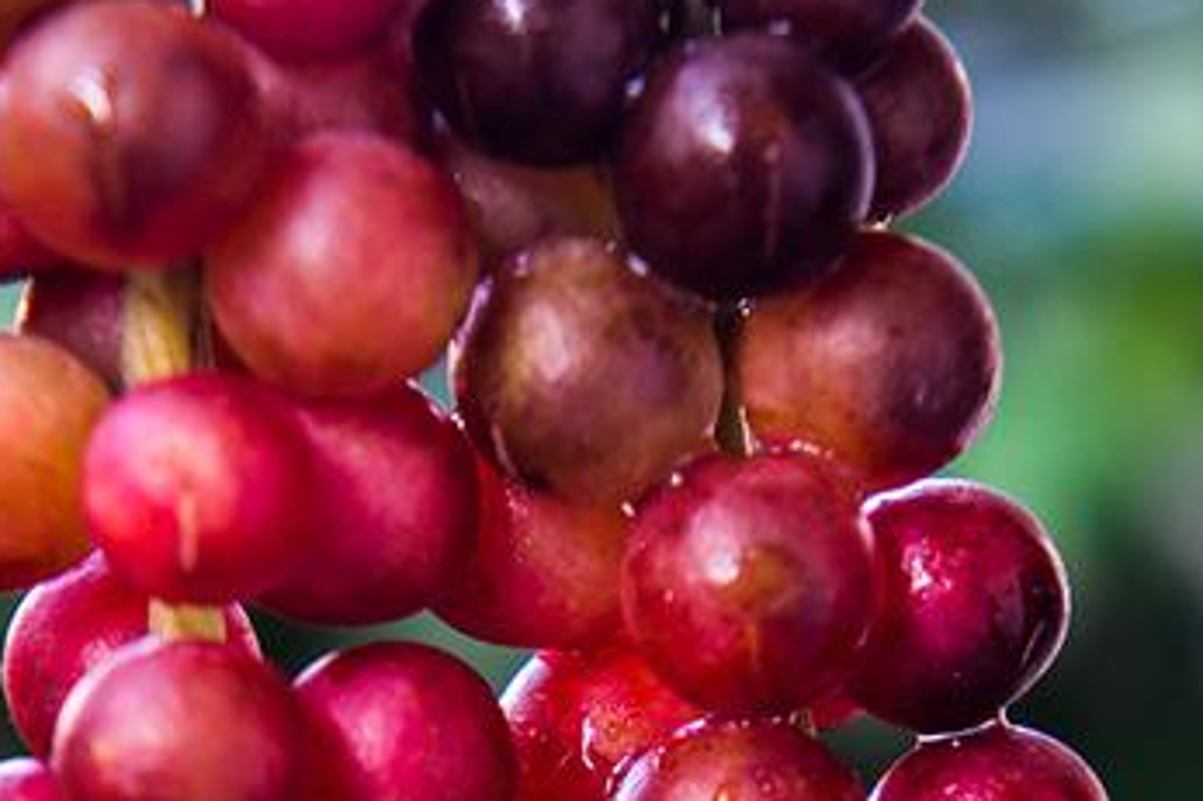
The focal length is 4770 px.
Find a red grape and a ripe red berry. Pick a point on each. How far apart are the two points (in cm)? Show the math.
Red grape: pixel (130, 130), depth ≈ 22.5 cm
Ripe red berry: pixel (750, 584), depth ≈ 24.1 cm
Offset in the image plane ≈ 3.6 cm
Depth offset = 24.1 - 22.5 = 1.6 cm
Total distance = sqrt(offset in the image plane^2 + depth offset^2) = sqrt(3.6^2 + 1.6^2) = 3.9 cm
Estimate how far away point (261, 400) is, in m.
0.237
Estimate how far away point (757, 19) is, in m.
0.247
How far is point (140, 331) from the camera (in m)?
0.239
